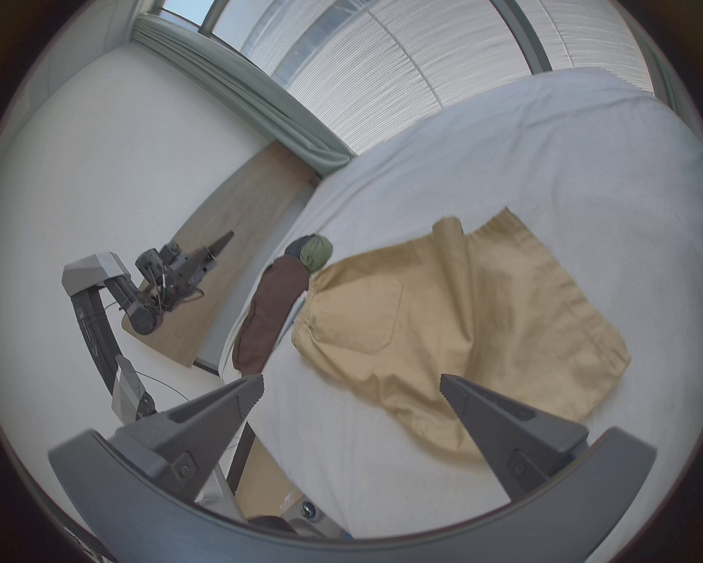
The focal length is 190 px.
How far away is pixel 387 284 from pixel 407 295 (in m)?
0.041

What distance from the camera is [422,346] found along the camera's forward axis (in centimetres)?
20.2

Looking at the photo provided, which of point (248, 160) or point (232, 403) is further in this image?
point (248, 160)

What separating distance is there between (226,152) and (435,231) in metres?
1.366

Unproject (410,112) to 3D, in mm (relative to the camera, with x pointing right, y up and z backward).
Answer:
(364, 1029, -886)

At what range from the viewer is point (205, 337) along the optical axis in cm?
74.7

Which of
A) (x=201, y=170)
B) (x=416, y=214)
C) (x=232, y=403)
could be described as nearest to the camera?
(x=232, y=403)

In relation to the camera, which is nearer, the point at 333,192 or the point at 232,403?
the point at 232,403

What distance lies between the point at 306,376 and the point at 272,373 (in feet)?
0.444

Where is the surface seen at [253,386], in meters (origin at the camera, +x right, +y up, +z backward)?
(-0.049, -0.053, -0.083)

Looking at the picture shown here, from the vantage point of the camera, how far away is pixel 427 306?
229 millimetres

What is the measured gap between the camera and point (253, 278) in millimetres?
975

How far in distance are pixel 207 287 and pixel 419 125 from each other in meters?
1.309

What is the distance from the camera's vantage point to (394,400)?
0.184m

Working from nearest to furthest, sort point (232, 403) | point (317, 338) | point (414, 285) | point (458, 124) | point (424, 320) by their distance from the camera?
point (232, 403)
point (424, 320)
point (414, 285)
point (317, 338)
point (458, 124)

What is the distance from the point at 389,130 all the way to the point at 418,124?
30.9cm

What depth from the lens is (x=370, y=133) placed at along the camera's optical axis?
1062 millimetres

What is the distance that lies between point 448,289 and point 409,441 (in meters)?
0.180

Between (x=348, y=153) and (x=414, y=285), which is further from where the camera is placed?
(x=348, y=153)

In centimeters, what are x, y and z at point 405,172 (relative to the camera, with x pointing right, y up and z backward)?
(16.7, 33.0, -51.5)

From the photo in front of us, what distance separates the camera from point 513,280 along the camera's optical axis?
177mm

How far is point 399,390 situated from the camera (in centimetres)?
18.7

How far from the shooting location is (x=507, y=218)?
8.02 inches
